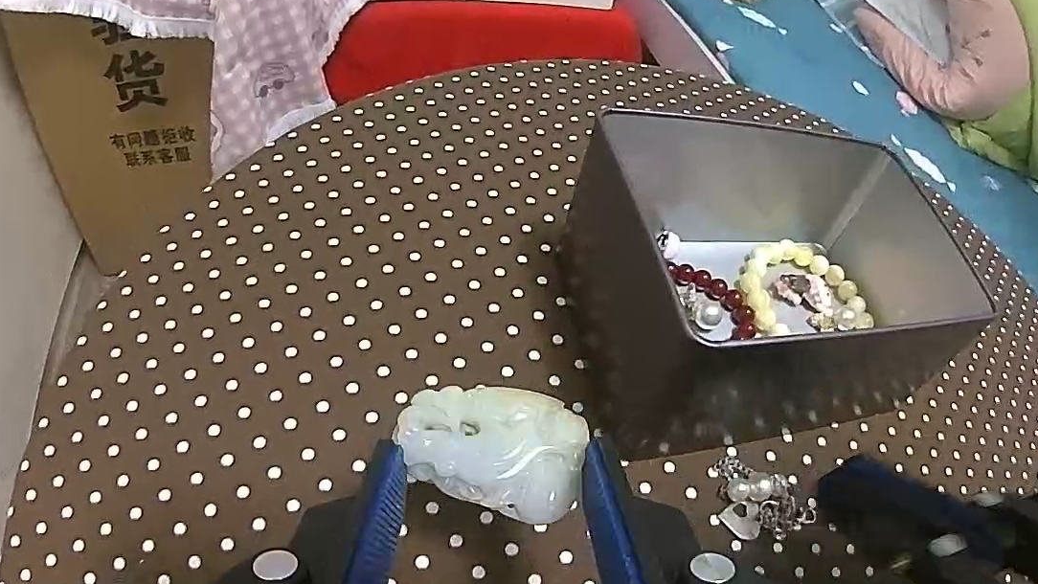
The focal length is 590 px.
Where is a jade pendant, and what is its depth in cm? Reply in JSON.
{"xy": [494, 444], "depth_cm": 12.4}
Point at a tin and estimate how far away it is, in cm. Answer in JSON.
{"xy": [823, 356], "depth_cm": 15.0}
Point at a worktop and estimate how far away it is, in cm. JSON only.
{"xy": [305, 318], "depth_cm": 20.4}
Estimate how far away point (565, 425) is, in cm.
12.8
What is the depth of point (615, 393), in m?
0.185
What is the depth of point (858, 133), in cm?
93.7
